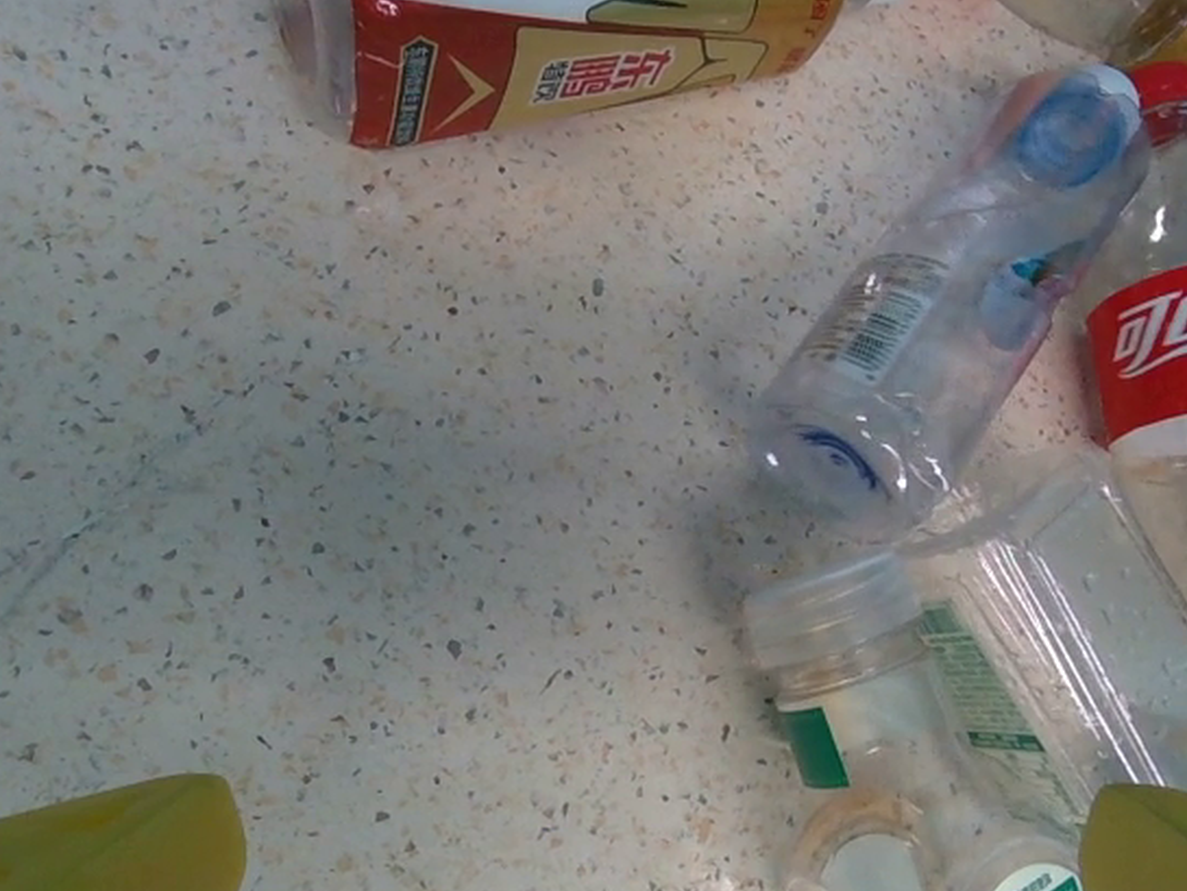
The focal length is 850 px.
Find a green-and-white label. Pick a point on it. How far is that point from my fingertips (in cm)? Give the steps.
Where the fingertips would meet: pixel (658, 824), depth ~ 9.3 cm
Green-and-white label: pixel (998, 730), depth ~ 21.1 cm
Ahead = object depth - fingertip depth = 21.1 - 9.3 = 11.8 cm
Right of the fingertips ~ 8.7 cm
Down from the fingertips ~ 2.0 cm
Distance = sqrt(ahead**2 + right**2 + down**2) = sqrt(11.8**2 + 8.7**2 + 2.0**2) = 14.8 cm
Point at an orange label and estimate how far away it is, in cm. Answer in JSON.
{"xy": [451, 66], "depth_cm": 18.7}
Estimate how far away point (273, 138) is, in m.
0.211
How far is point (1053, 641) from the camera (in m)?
0.213
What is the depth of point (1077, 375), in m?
0.295
